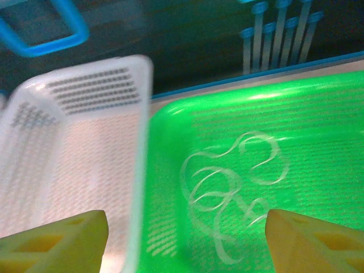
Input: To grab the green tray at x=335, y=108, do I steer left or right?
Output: right
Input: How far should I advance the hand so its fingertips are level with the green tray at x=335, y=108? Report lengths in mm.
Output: 231
